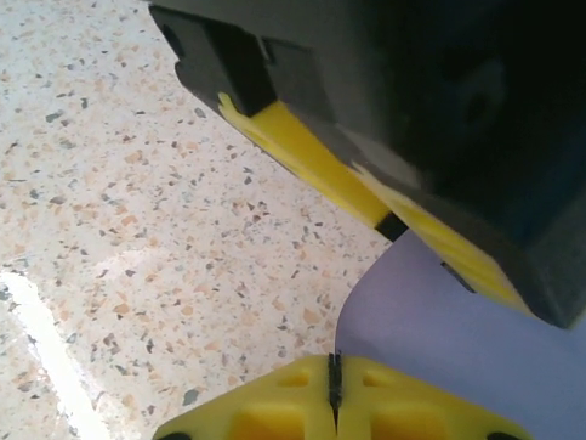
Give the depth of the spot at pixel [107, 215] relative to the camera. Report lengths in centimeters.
15.3

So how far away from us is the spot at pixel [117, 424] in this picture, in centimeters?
13.7

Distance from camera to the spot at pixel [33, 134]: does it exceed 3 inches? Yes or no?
yes

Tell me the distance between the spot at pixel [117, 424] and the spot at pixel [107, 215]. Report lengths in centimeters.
6.1

